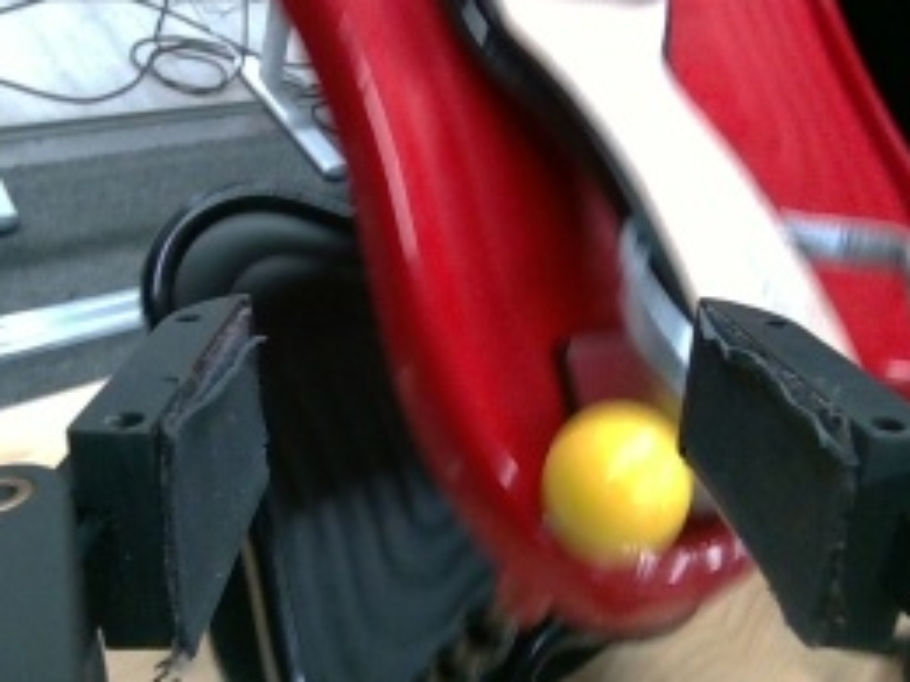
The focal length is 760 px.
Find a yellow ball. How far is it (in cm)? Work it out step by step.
Position in the image: (614, 480)
Endpoints: (617, 403), (617, 564)
Size in pixels = 564 − 403 = 161 px
Physical size ≈ 3.4 cm
Distance from the camera = focal length × physical size / size in pixels = 760 × 3.4 / 161 = 16.0 cm
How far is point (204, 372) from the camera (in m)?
0.09
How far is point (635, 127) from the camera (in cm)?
18.5
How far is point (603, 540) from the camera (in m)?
0.16
